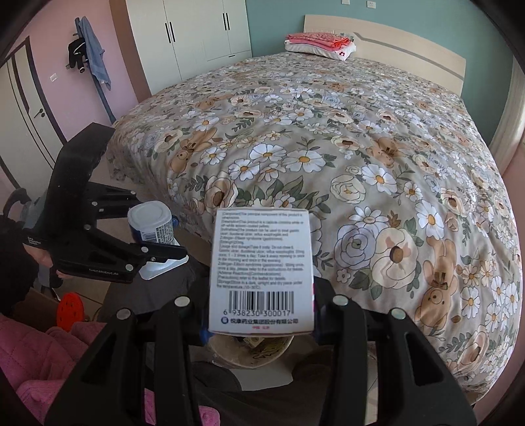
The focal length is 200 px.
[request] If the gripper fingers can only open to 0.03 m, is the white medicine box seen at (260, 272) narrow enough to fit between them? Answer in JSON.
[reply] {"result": false}
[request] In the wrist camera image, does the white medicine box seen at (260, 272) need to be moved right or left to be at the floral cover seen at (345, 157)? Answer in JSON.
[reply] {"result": "right"}
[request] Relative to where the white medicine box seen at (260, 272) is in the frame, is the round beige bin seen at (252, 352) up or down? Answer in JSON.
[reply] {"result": "down"}
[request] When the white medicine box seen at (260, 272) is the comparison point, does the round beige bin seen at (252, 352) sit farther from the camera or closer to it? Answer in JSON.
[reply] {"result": "farther"}
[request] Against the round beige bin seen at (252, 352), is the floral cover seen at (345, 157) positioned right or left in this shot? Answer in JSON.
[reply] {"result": "right"}
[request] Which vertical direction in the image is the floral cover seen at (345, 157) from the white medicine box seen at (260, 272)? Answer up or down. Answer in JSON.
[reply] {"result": "up"}
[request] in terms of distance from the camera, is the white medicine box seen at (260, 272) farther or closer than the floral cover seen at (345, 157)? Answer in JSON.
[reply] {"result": "closer"}
